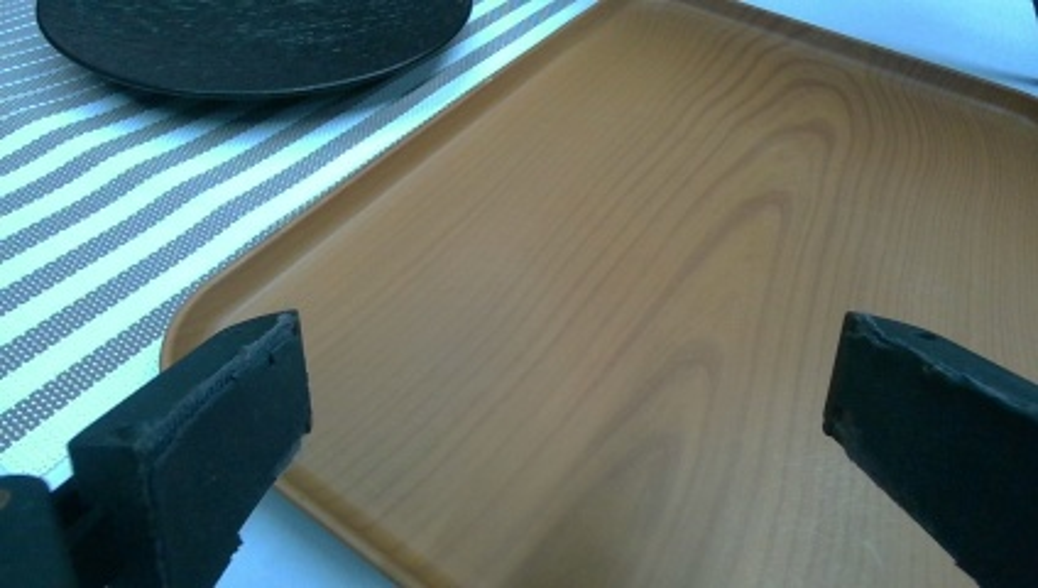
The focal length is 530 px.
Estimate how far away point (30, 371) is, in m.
0.159
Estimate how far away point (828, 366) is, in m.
0.181
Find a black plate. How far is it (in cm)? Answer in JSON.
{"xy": [243, 42], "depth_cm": 27.2}
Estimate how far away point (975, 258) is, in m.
0.222
